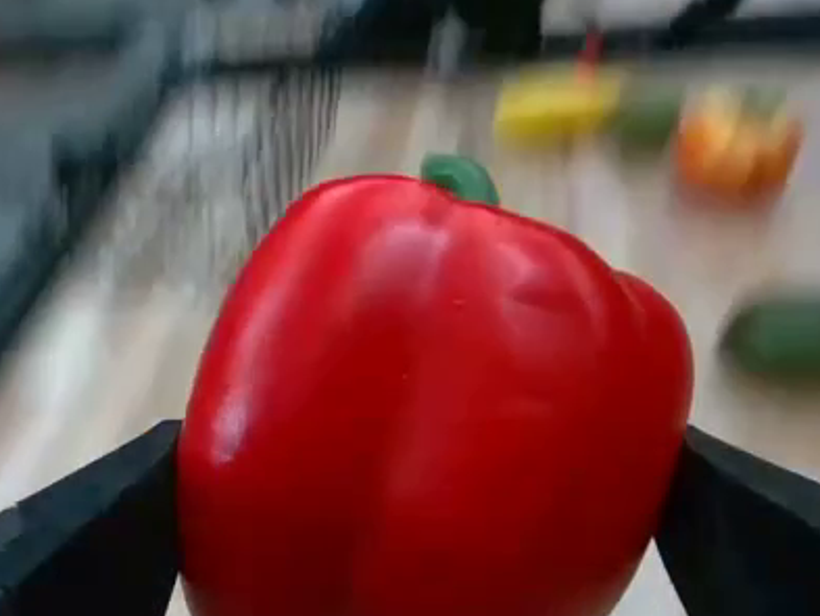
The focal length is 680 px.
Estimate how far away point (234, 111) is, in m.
0.717
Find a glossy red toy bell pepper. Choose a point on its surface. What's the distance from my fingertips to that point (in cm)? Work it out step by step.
Where the fingertips would meet: at (421, 450), depth ≈ 11.0 cm
Glossy red toy bell pepper: at (437, 431), depth ≈ 8.3 cm
Forward = object depth - fingertip depth = 8.3 - 11.0 = -2.7 cm
Right of the fingertips ≈ -0.1 cm
Down from the fingertips ≈ -0.7 cm
Distance = √(forward² + right² + down²) = √((-2.7)² + (-0.1)² + (-0.7)²) = 2.8 cm
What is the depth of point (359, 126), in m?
0.660
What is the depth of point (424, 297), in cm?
8.4
